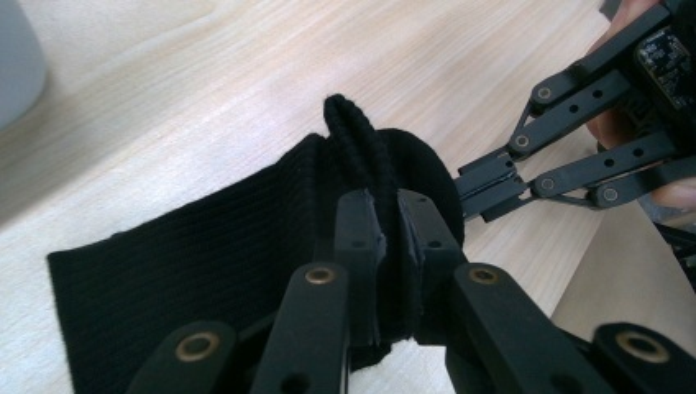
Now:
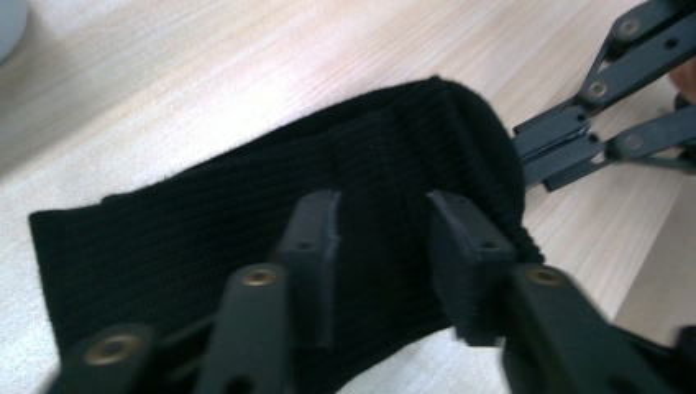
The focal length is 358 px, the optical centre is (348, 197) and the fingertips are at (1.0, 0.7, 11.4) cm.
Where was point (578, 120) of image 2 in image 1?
[507, 166]
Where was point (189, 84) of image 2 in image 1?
[182, 131]
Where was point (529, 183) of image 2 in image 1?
[468, 215]
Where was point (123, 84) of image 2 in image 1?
[125, 132]
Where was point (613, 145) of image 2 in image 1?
[533, 185]
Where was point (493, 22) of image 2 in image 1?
[445, 74]
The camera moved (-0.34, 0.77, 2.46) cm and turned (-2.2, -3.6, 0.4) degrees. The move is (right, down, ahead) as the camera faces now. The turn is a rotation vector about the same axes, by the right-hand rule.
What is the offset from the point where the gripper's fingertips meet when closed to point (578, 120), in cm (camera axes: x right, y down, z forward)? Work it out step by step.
In image 1: (507, 166)
Lens distortion: small
Without the rotation = (507, 166) rotated by (2.2, 3.6, -0.4) degrees = (535, 150)
Disparity in x = 535 − 578 = -43 px
Pixels from centre = 535 − 348 = 187 px
Depth = (focal length × move right − pixels from centre × move ahead) / disparity = (358 × (-0.34) − 187 × 2.46) / (-43) = (-121.72 − 460.02) / (-43) = -581.74 / (-43) = 13.5 cm
Right of the camera = (x − centre x) × depth / focal length = (578 − 348) × 13.5 / 358 = 8.7 cm
Down from the camera = (y − centre y) × depth / focal length = (120 − 197) × 13.5 / 358 = -2.9 cm
From the fingertips = (right, down, depth) − fingertips = (8.7, -2.9, 13.5) − (1.0, 0.7, 11.4) = (7.7, -3.6, 2.1) cm
Between the fingers? no
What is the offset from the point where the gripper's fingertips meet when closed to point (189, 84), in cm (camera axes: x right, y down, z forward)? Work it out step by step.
In image 1: (182, 131)
Lens distortion: small
Without the rotation = (182, 131) rotated by (2.2, 3.6, -0.4) degrees = (207, 120)
Disparity in y = 120 − 84 = 36 px
Pixels from centre = 120 − 197 = -77 px
Depth = (focal length × move down − pixels from centre × move ahead) / disparity = (358 × 0.77 − (-77) × 2.46) / 36 = (275.66 − (-189.42)) / 36 = 465.08 / 36 = 12.9 cm
Right of the camera = (x − centre x) × depth / focal length = (189 − 348) × 12.9 / 358 = -5.7 cm
Down from the camera = (y − centre y) × depth / focal length = (84 − 197) × 12.9 / 358 = -4.1 cm
From the fingertips = (right, down, depth) − fingertips = (-5.7, -4.1, 12.9) − (1.0, 0.7, 11.4) = (-6.7, -4.8, 1.5) cm
Between the fingers? no
